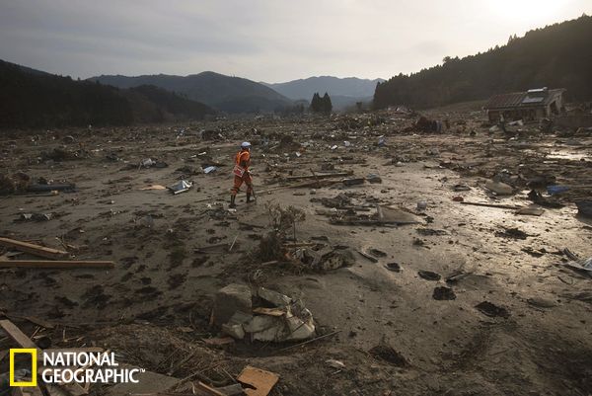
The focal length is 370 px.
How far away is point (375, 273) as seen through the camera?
4.44 metres

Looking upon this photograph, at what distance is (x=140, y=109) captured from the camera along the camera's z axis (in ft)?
199

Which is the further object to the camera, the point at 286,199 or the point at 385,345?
the point at 286,199

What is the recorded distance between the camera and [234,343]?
10.5ft

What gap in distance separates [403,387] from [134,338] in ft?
6.97

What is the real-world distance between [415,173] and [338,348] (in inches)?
313

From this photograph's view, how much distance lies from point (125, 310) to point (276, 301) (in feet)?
5.46

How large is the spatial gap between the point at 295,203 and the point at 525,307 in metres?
4.54

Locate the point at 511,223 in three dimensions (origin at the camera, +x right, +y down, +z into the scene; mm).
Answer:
(3494, 416, 5926)

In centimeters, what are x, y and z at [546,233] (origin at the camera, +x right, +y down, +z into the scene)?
(373, 53, 545)

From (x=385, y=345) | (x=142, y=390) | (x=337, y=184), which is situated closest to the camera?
(x=142, y=390)

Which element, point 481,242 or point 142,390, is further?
point 481,242

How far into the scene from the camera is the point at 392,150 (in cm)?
1445

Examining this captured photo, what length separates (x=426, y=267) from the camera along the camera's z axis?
15.1 feet

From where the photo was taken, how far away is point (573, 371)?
2.76 m

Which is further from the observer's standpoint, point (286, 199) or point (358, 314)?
point (286, 199)

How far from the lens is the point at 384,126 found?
24.8 metres

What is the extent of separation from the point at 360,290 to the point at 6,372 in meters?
3.11

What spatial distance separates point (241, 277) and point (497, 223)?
428cm

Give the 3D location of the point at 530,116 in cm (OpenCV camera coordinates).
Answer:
(1457, -509, 2273)

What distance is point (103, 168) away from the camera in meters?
12.8

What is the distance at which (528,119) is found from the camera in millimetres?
21922

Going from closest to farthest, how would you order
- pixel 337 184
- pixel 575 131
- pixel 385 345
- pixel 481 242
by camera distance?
pixel 385 345, pixel 481 242, pixel 337 184, pixel 575 131
